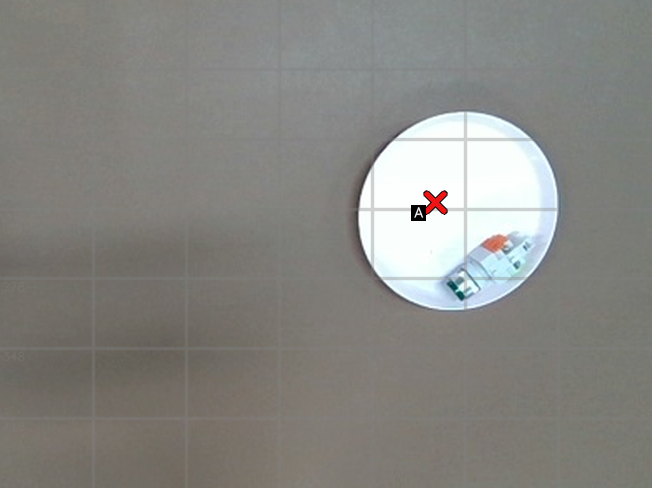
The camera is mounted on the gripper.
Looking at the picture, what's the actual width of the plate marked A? 0.187 meters
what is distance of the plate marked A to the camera 0.609 meters
